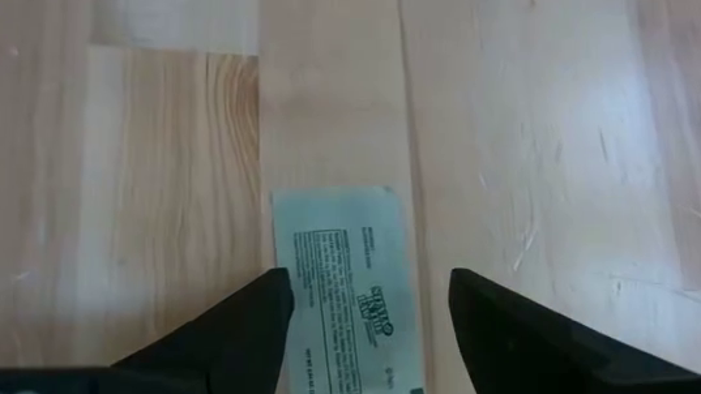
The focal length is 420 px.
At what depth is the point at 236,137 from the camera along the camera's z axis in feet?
0.321

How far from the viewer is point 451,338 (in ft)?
0.343

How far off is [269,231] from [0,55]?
0.068m

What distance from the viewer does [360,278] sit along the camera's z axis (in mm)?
101

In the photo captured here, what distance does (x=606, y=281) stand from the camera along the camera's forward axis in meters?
0.118

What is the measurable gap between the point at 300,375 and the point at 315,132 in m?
0.057

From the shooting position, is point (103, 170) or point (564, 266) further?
point (564, 266)

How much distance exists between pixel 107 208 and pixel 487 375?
0.285ft

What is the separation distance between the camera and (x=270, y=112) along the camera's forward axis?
0.101 meters

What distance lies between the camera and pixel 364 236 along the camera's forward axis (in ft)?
0.336

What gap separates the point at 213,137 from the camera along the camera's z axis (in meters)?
0.096

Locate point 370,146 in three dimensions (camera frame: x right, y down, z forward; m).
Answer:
(0.005, -0.012, 0.106)

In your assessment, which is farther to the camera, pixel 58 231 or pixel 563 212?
pixel 563 212

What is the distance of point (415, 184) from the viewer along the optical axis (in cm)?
10.8

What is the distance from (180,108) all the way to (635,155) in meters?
0.127

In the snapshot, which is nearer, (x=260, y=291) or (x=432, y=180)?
(x=260, y=291)

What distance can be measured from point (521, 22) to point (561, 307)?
0.080 m

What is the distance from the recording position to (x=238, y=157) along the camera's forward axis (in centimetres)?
9.7

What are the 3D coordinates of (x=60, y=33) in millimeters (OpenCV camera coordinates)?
(-64, -36, 91)

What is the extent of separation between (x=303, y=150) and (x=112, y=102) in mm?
44

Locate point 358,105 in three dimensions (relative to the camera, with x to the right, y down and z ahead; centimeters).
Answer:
(0.2, -2.3, 10.7)
